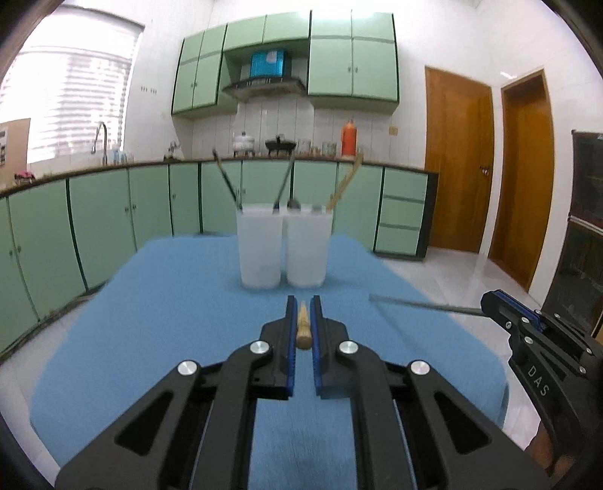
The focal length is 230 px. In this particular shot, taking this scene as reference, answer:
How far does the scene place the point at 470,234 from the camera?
2127mm

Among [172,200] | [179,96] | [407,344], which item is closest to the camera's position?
[407,344]

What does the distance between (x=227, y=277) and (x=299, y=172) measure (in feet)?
5.115

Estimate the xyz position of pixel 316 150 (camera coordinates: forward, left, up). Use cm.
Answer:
(190.0, -11.4, 85.8)

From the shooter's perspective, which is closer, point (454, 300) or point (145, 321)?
point (145, 321)

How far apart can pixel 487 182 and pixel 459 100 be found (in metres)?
0.941

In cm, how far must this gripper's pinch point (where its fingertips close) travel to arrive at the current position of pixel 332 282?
26.7

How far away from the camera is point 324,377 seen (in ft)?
0.225

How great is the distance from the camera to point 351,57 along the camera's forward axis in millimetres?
1443

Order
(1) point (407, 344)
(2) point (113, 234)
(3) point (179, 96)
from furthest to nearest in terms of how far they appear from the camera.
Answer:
(3) point (179, 96) > (2) point (113, 234) > (1) point (407, 344)

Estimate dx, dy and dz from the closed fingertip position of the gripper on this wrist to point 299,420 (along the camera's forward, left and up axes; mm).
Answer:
(22, 4, -106)

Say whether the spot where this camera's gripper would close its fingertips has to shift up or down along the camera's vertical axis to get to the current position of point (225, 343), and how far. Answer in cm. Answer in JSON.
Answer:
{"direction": "down", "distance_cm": 7.1}

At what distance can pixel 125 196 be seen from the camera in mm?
1170

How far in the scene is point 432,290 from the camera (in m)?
1.376

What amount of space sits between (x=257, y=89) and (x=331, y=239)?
1964 mm

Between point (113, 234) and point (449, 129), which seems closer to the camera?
point (113, 234)

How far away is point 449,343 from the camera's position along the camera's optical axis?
9.35 inches

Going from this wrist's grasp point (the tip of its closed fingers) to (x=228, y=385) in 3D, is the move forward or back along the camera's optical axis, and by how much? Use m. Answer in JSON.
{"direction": "back", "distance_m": 0.073}

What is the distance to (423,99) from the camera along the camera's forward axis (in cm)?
177.9

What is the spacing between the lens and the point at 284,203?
6.254 ft

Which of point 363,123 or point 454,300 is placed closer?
point 454,300

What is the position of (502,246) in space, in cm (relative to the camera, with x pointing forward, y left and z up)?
(193.2, -226.6, 2.2)

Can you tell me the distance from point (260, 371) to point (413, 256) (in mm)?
1982

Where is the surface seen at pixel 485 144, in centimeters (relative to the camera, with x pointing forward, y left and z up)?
(175.6, -198.2, 113.4)

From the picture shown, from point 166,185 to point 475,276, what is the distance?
2689mm

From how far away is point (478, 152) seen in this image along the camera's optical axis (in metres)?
1.813

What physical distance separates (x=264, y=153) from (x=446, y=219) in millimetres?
2089
